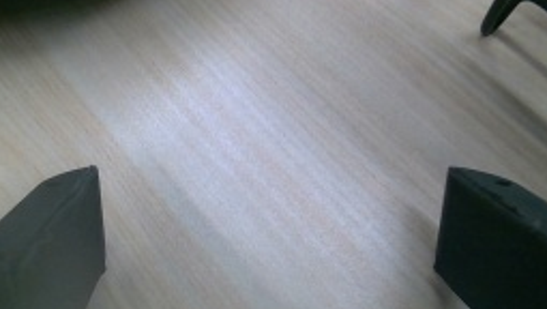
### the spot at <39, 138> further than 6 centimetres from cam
yes

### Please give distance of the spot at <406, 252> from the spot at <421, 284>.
0.8 centimetres

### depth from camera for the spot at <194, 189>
11.4 centimetres

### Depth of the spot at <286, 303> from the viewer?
10.4 centimetres

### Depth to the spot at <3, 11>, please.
13.6 centimetres

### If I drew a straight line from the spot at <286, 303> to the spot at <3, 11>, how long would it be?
12.0 centimetres

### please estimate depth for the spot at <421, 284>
10.7 centimetres

